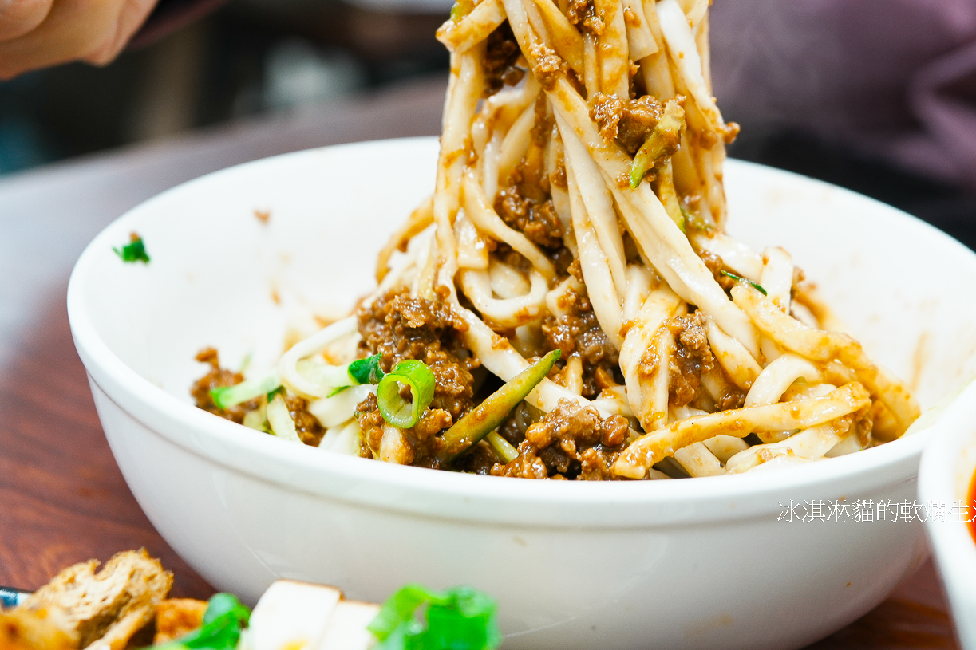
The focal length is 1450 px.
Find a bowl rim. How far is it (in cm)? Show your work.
Pixel: (472, 488)
Opposite edges: (97, 389), (910, 473)
Size in pixels = sqrt((910 - 97)^2 + (473 - 389)^2) = 817 px
True size ≈ 15.0 cm
Depth = focal length * true size / size in pixels = 1450 * 15.0 / 817 = 26.6 cm
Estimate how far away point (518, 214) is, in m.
0.370
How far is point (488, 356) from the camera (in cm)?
34.5
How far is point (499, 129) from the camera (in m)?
0.369
